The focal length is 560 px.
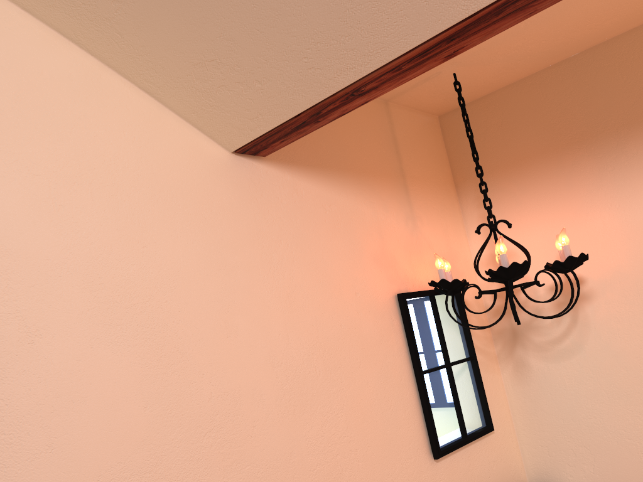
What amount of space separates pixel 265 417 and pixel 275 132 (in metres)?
0.84

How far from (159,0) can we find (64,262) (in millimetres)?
662

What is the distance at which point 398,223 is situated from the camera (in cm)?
232

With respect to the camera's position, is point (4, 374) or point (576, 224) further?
point (576, 224)

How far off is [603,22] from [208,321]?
6.02ft

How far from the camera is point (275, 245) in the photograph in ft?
5.93

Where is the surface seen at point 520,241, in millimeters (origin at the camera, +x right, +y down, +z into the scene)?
(898, -99, 2506)

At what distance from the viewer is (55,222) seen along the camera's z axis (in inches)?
52.4

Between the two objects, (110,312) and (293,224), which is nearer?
(110,312)

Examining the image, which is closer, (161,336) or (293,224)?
(161,336)

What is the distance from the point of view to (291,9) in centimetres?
127

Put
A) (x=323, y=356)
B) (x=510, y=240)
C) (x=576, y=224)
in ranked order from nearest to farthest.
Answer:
(x=323, y=356) → (x=510, y=240) → (x=576, y=224)

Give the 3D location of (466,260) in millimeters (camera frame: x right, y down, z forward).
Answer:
(684, -12, 2629)

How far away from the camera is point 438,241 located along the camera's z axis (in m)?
2.50

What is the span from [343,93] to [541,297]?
1473mm

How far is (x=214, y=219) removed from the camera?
65.3 inches

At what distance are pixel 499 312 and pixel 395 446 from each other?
3.04ft

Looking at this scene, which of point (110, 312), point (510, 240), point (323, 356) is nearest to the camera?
point (110, 312)

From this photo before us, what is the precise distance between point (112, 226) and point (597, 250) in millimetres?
1873

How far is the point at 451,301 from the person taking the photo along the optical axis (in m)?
2.27

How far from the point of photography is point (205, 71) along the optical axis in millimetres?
1490

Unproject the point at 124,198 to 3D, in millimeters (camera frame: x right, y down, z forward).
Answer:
(-522, -171, 1471)

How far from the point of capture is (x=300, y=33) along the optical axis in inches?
52.1
